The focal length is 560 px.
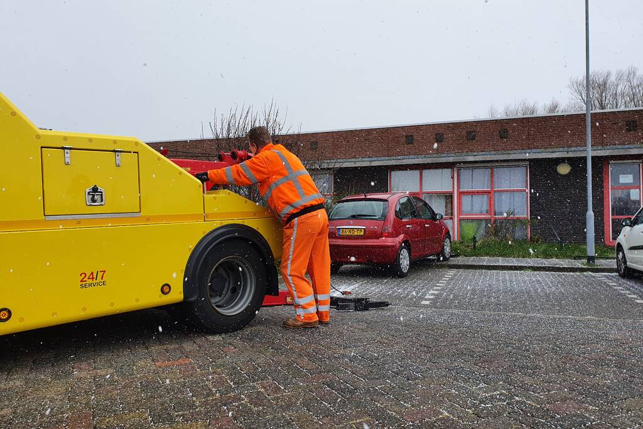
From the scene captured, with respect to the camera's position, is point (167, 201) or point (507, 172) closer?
point (167, 201)

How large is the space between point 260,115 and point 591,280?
8357 mm

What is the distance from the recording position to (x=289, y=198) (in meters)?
5.43

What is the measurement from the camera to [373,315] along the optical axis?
627 cm

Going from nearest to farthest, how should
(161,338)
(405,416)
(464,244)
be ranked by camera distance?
(405,416), (161,338), (464,244)

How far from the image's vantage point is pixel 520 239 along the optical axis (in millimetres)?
19578

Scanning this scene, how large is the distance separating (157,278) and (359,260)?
20.6ft

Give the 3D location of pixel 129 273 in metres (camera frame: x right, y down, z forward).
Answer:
(-1.52, 0.47, 4.41)

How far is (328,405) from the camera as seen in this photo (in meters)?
3.36

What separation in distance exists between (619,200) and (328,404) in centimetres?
1845

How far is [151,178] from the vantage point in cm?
460

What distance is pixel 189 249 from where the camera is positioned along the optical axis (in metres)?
4.85

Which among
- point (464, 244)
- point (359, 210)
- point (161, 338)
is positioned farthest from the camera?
point (464, 244)

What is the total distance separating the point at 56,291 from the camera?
13.1 ft

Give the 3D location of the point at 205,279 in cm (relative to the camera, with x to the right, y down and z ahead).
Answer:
(-102, 57, 493)

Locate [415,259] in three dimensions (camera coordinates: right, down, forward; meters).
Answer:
(1.93, 0.93, 11.48)

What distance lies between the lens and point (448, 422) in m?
3.10

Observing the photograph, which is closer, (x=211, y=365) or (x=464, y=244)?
(x=211, y=365)

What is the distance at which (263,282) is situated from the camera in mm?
5512

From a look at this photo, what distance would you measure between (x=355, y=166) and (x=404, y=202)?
9858mm

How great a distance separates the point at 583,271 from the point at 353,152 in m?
11.8

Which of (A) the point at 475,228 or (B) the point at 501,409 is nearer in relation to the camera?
(B) the point at 501,409

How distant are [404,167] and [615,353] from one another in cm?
1714
